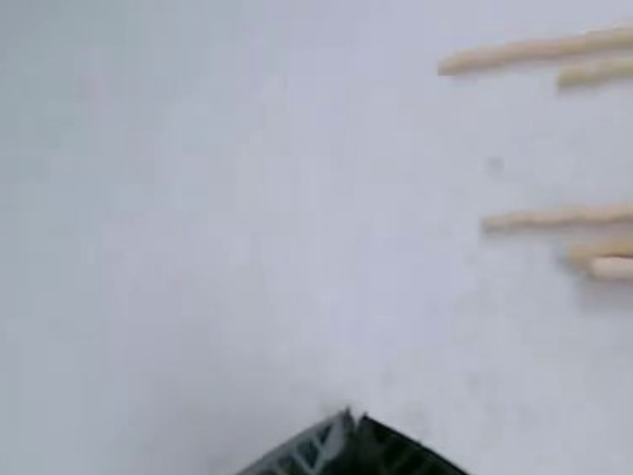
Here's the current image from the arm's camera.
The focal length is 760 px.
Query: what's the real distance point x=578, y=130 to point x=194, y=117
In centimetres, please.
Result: 12.8 centimetres
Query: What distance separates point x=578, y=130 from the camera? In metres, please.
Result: 0.208 metres
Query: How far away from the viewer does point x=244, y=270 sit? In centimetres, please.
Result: 24.4 centimetres
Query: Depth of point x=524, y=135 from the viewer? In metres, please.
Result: 0.214 metres
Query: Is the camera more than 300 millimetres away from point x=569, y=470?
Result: nope
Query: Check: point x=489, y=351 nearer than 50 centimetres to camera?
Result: yep
